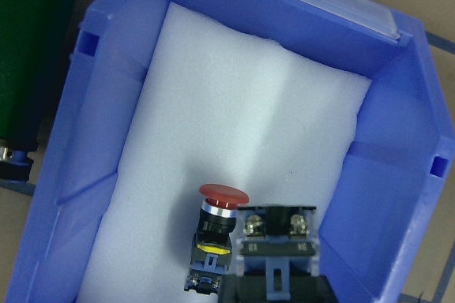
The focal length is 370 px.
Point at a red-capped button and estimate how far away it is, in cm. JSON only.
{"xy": [221, 196], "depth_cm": 27.3}
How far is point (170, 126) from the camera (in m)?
0.300
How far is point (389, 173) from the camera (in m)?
0.247
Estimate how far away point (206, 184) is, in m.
0.296
